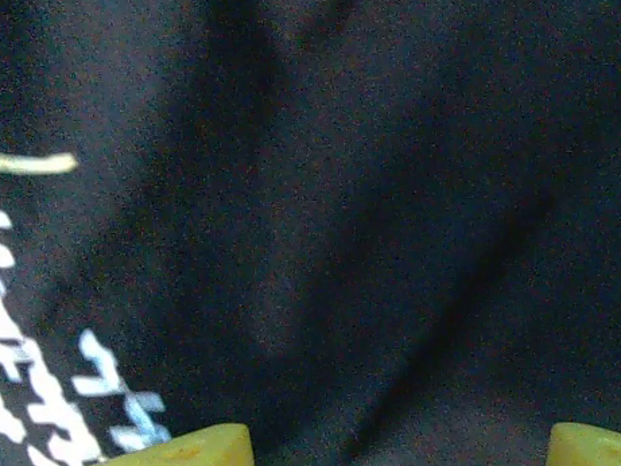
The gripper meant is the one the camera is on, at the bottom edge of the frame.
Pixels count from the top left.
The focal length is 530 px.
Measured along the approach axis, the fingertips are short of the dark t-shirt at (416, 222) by 0.03m.
